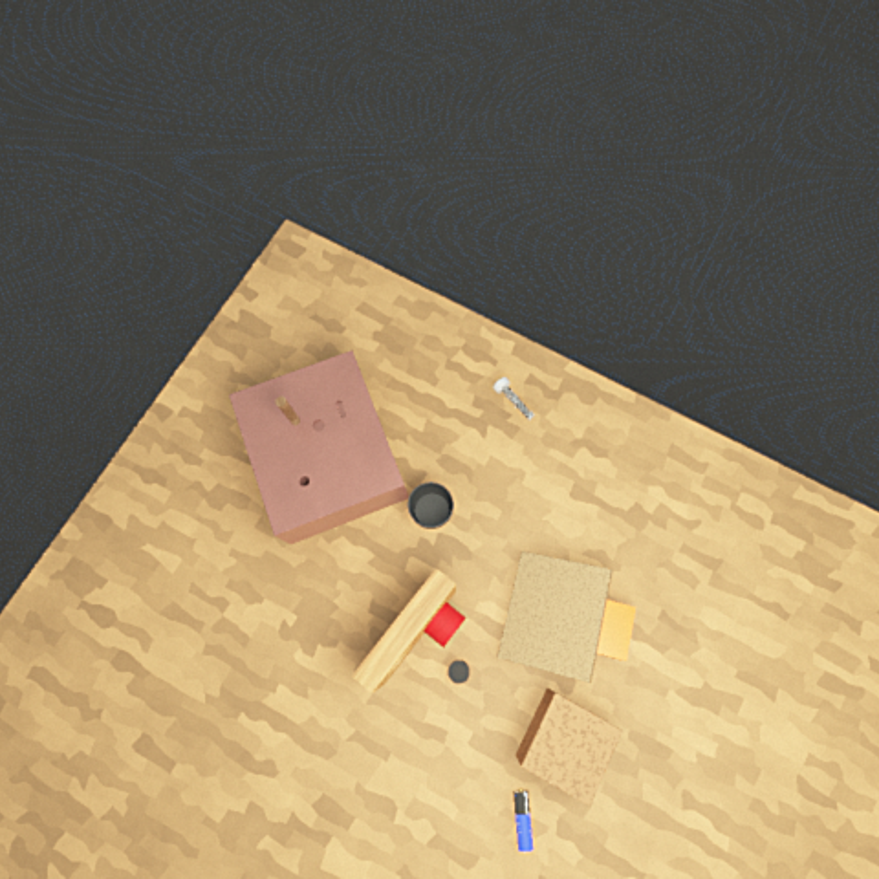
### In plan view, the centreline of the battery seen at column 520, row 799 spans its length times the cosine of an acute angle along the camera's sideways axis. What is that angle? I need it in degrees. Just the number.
86

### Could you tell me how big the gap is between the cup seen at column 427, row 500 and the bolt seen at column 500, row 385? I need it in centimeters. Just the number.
12.3

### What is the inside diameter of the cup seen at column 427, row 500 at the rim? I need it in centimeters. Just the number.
4.5

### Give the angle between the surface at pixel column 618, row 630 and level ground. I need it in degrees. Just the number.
0

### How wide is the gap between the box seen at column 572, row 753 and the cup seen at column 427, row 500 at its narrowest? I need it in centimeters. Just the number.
19.1

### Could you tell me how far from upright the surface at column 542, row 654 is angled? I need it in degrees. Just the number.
69

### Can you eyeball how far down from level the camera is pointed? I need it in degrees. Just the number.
73

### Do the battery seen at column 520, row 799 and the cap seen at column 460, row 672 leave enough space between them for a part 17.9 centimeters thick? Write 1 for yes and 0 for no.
0

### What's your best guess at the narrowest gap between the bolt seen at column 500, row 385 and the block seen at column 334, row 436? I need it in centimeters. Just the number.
13.3

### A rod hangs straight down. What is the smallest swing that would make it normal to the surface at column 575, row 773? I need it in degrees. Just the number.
0

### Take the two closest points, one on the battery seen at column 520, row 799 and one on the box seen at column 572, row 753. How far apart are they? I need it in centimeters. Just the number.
2.1

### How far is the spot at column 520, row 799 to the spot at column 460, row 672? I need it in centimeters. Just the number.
12.6

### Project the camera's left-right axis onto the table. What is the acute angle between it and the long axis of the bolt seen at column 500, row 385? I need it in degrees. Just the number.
51

